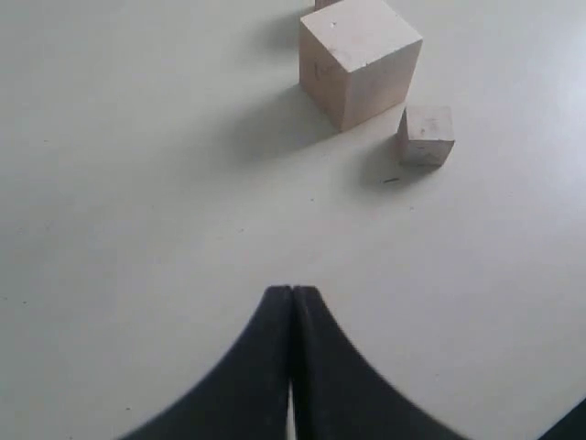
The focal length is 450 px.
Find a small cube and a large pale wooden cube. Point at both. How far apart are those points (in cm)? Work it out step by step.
Small cube: at (426, 132), depth ≈ 39.6 cm
Large pale wooden cube: at (359, 49), depth ≈ 39.0 cm
Gap in the image plane ≈ 9.2 cm
Depth gap = 39.6 − 39.0 = 0.6 cm
Total distance = √(gap in the image plane² + depth gap²) = √(9.2² + 0.6²) = 9.2 cm
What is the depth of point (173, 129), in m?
0.450
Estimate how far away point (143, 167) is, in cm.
42.8
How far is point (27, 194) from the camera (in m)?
0.415
